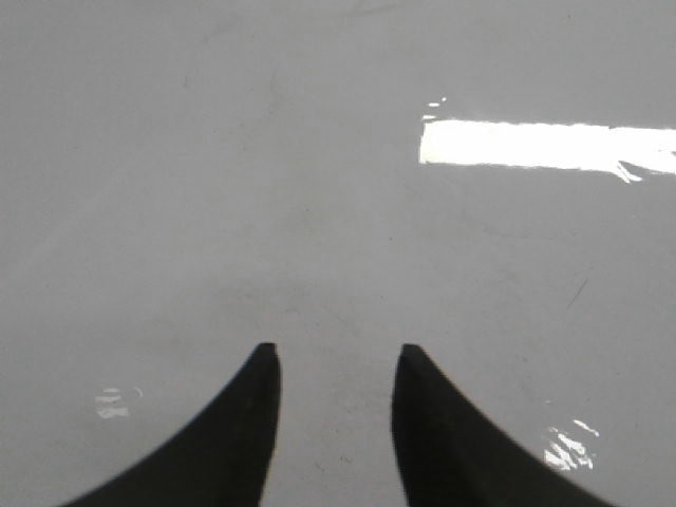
depth from camera for the spot at pixel (129,329)
Round it.

10 inches.

What's the as-the-crow-flies distance from the spot at pixel (341,332) to the spot at pixel (180,329)? Round it.

3 inches.

Quick check: how far is the spot at pixel (380,21) from the spot at pixel (74,283)? Round it.

8 inches.

Give the depth of the spot at pixel (180,329) relative to the camera. Round it.

10 inches.

How far back from the lens is the spot at pixel (350,52)? Round it.

11 inches.

